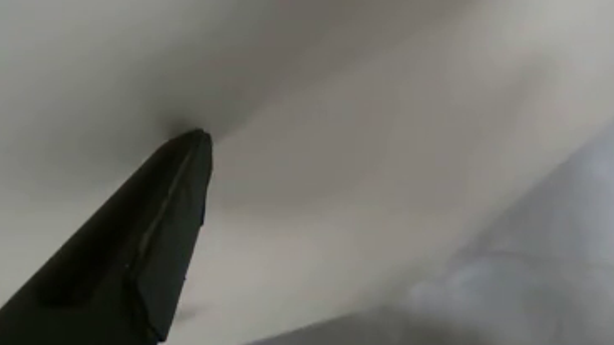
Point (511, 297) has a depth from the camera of 25.4 in.
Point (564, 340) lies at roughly 23.9 in from the camera.
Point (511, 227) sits 26.1 in from the camera.
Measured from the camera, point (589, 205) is 24.5 in away.
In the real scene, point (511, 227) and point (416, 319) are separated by 6.7 in, point to point.
